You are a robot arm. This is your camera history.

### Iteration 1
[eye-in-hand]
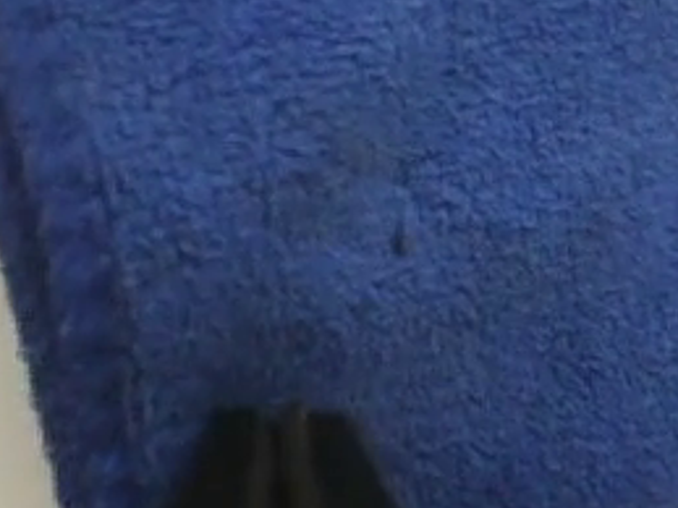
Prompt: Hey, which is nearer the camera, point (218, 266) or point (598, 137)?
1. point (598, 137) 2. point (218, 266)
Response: 2

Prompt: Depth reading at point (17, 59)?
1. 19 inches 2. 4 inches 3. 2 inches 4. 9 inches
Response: 2

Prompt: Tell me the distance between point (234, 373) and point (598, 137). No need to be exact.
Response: 2 inches.

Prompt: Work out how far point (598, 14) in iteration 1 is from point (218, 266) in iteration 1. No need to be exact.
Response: 2 inches.


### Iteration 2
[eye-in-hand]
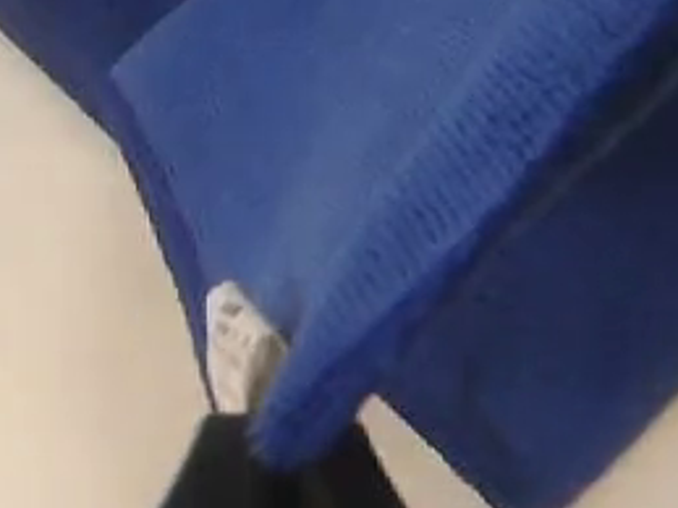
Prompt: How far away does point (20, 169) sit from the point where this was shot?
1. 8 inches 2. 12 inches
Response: 2


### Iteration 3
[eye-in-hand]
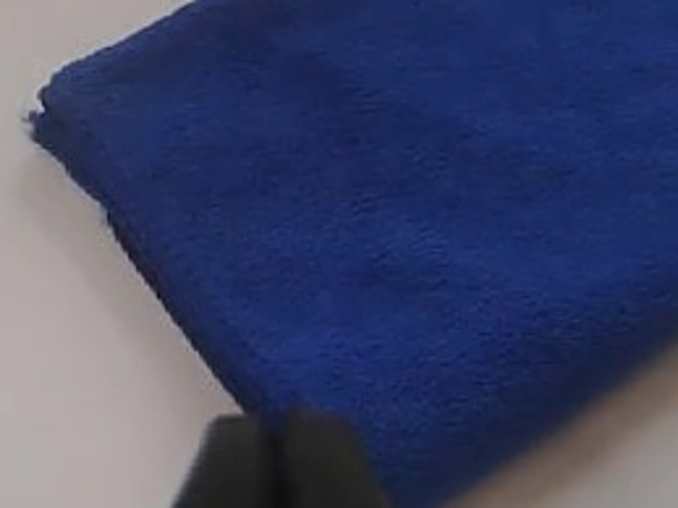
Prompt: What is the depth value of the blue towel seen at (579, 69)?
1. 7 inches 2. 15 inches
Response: 2


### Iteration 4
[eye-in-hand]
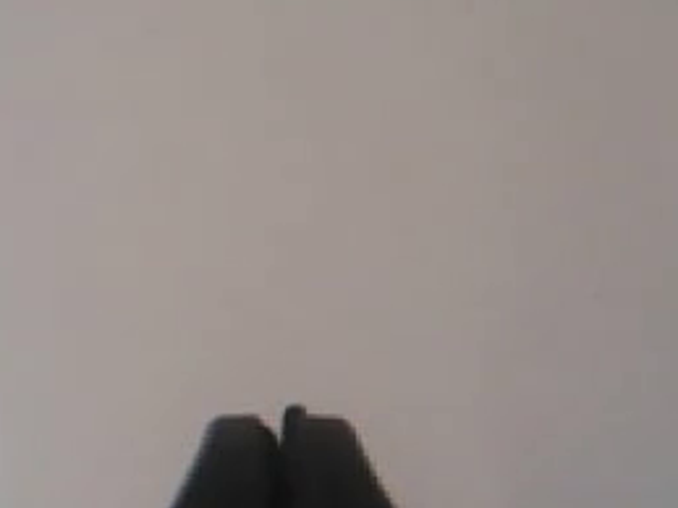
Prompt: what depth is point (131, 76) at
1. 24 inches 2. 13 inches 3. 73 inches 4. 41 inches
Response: 2

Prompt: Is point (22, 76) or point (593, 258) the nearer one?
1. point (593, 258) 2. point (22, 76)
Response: 1

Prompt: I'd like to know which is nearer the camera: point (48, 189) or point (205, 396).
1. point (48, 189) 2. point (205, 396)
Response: 2

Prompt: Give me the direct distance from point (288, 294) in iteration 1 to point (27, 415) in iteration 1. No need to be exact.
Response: 1 inch.

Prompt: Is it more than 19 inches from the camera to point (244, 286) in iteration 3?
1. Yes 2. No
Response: 2

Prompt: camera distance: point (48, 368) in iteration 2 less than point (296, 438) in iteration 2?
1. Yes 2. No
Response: 2

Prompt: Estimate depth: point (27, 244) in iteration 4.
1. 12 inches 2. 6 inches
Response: 1

